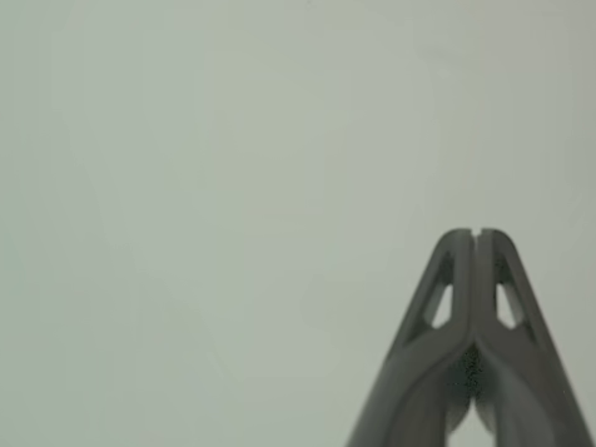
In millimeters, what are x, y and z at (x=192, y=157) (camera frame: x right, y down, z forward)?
(-109, -74, 723)

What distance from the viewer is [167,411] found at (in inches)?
34.74

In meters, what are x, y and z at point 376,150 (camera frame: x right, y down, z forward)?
(0.084, -0.081, 0.678)

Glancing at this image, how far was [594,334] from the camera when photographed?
2.358 ft

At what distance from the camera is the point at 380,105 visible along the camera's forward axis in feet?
2.148

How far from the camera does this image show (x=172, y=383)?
86.3 cm

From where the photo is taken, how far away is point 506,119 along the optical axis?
0.630 metres

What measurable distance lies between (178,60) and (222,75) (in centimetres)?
4.4

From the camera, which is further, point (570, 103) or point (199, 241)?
point (199, 241)

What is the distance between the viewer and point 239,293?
78.9 centimetres

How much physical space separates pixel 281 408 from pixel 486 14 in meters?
0.569

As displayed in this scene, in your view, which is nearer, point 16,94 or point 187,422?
point 16,94

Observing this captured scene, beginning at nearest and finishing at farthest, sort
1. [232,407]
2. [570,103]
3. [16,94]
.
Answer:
[570,103] < [16,94] < [232,407]

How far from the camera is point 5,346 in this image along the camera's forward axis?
872 millimetres

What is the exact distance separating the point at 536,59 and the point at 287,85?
0.264m

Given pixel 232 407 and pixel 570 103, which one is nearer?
pixel 570 103

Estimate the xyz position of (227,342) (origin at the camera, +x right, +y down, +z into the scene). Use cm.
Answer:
(-8.3, 14.7, 82.2)

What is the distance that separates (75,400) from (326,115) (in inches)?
20.07

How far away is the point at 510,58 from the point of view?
0.602 m

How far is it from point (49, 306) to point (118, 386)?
133mm

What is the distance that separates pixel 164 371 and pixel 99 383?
0.085 metres

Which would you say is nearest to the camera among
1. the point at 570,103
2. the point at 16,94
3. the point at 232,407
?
the point at 570,103

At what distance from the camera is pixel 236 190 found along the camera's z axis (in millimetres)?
731
